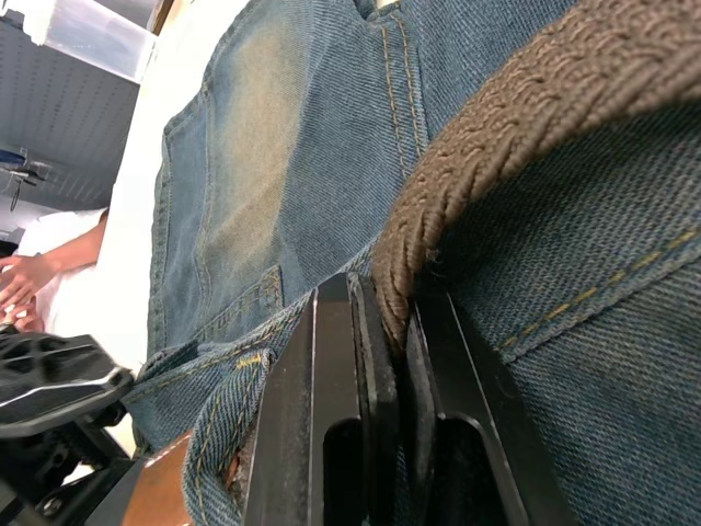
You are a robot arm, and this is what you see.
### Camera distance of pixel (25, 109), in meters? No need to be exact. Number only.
0.82

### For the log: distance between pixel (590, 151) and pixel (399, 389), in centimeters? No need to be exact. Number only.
5

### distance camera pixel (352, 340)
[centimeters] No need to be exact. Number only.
7

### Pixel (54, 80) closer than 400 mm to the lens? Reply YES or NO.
NO

